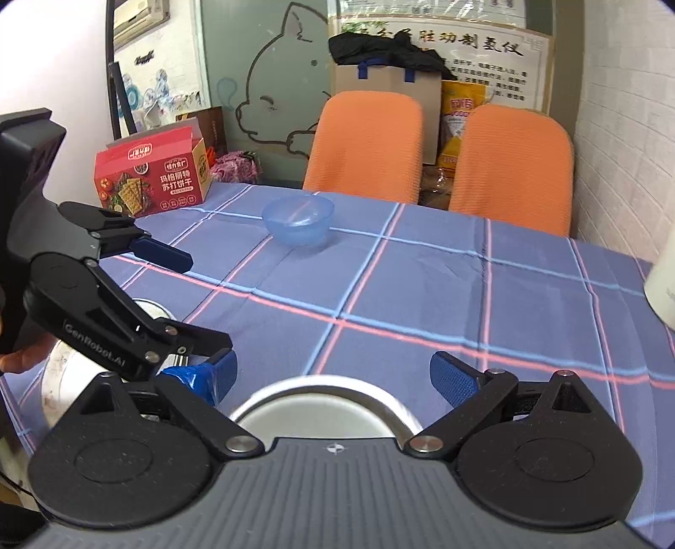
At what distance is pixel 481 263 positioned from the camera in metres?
0.380

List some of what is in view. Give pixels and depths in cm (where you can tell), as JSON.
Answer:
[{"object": "steel bowl", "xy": [321, 391], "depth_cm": 20.2}, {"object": "red cracker box", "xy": [152, 178], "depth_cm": 50.8}, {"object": "translucent blue bowl", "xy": [300, 220]}]

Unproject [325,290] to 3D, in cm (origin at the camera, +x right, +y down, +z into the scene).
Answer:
(-1.3, 1.7, 35.5)

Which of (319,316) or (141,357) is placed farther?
(319,316)

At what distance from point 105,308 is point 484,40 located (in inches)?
55.41

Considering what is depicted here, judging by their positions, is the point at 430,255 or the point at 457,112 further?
the point at 457,112

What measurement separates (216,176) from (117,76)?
0.815 m

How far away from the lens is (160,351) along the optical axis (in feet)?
0.428

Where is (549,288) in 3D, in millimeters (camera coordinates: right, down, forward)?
(270, 17, 335)

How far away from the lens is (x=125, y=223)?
0.204 meters

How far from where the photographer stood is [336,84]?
109.3 centimetres

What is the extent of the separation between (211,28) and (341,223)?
5.622 ft

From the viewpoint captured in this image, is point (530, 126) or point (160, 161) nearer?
point (160, 161)

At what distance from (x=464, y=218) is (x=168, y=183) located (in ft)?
1.760

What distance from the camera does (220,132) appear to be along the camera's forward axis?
61.59 inches

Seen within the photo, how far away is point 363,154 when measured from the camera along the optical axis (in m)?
0.898

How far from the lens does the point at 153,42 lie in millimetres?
1414

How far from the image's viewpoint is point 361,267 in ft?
1.264
